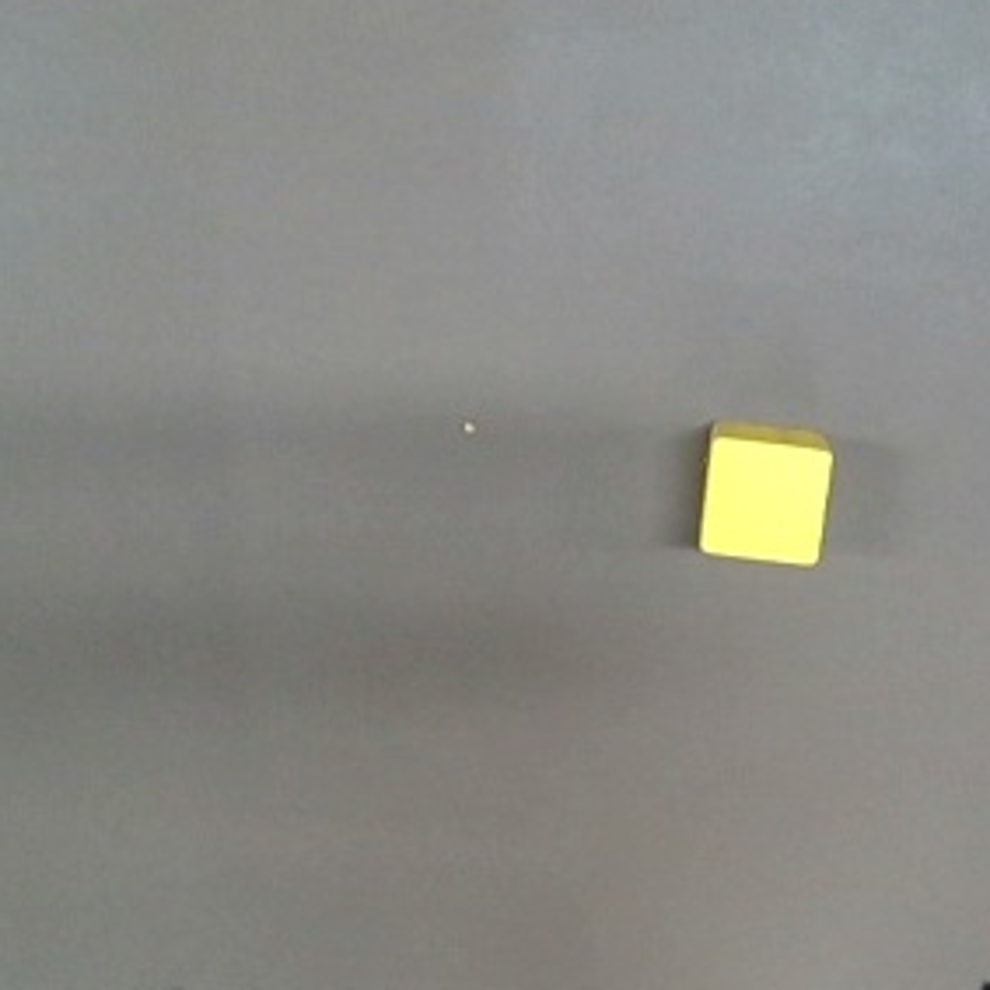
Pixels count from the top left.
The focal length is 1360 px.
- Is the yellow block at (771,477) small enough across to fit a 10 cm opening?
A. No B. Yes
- B. Yes
